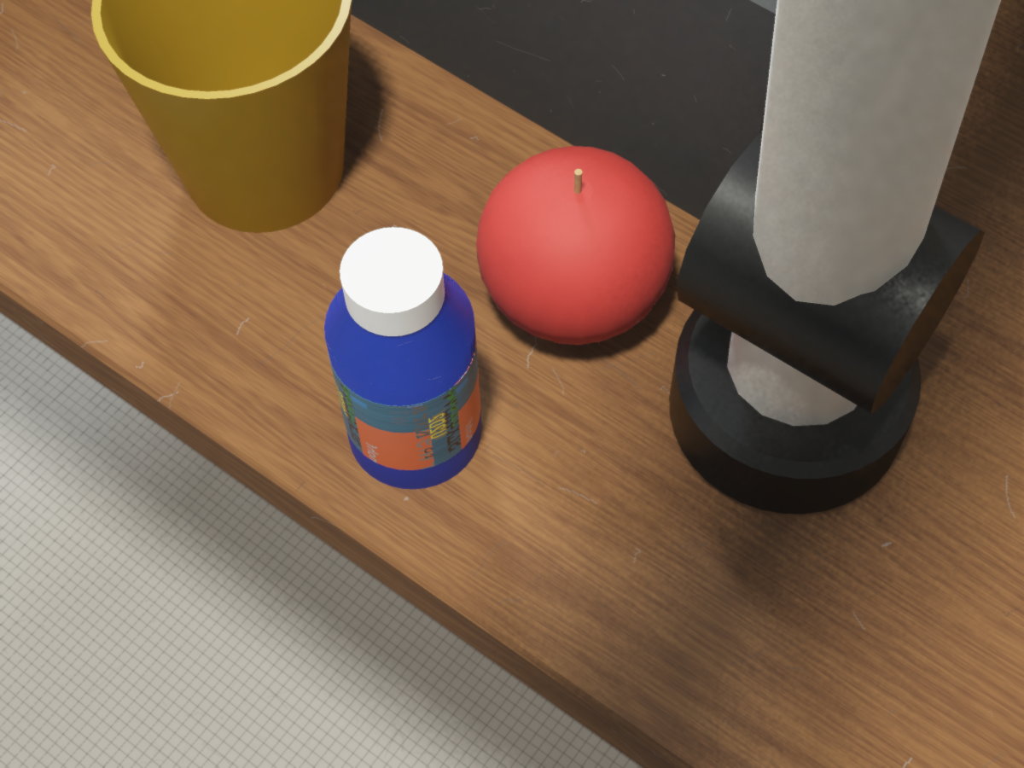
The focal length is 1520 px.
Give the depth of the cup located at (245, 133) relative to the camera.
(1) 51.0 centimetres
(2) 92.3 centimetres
1
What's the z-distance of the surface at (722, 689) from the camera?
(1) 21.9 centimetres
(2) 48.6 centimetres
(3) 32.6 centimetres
2
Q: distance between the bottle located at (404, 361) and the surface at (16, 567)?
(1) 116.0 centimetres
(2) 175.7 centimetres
1
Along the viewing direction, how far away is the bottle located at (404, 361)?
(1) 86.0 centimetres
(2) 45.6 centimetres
2
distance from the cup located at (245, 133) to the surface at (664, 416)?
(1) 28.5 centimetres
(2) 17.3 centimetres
2
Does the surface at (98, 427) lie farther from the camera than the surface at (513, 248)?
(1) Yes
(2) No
1
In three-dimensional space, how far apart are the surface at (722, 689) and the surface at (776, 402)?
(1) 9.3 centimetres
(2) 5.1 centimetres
1
